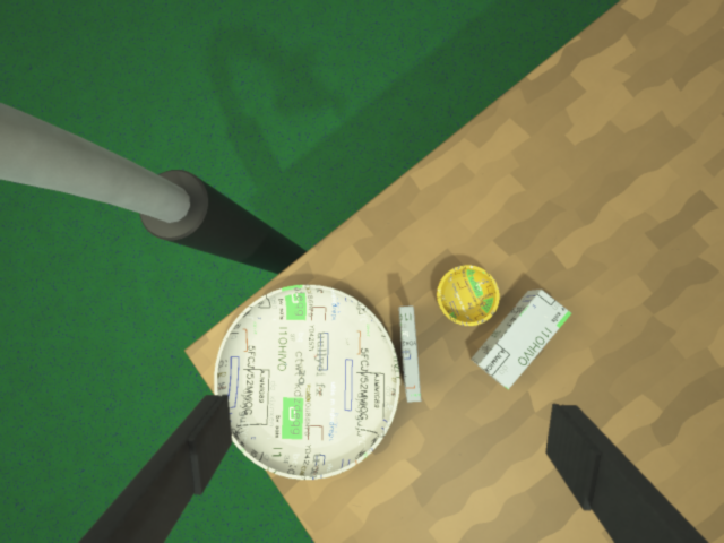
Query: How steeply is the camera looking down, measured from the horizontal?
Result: about 82°
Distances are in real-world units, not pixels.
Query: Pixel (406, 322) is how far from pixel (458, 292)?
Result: about 94 millimeters
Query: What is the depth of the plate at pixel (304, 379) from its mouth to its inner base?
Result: about 20 millimeters
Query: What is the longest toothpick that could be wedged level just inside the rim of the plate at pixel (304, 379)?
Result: about 201 millimeters
